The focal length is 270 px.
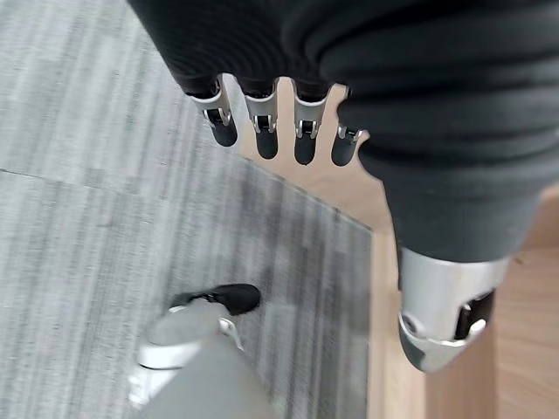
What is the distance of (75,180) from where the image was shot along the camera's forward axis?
527mm

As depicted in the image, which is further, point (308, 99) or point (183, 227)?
point (183, 227)

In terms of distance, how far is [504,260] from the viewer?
6.1 cm

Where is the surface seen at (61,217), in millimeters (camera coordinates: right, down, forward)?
(-419, -12, 509)

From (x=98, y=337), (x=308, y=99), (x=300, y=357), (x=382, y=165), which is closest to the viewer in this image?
(x=382, y=165)

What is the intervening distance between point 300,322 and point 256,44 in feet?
2.044

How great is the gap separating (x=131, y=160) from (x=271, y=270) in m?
0.375

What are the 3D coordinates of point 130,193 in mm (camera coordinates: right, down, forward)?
(-315, -63, 553)

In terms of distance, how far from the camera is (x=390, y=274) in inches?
25.88

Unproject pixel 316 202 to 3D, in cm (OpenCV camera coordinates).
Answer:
(7.6, -5.7, 68.2)

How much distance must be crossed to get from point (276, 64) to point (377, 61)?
3.0cm

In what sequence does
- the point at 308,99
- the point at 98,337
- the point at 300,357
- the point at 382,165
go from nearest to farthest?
the point at 382,165
the point at 308,99
the point at 98,337
the point at 300,357

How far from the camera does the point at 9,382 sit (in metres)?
0.438

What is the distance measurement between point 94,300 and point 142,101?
1.368ft

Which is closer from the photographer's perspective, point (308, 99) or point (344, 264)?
point (308, 99)

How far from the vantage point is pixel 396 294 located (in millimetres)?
643

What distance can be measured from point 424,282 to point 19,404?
2.175ft

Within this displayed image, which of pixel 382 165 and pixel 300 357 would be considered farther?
pixel 300 357

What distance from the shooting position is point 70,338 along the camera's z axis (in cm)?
47.9

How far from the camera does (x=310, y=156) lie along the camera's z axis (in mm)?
190

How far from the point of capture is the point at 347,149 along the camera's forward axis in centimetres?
16.8

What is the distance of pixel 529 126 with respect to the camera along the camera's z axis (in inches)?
1.78

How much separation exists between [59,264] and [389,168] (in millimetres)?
622
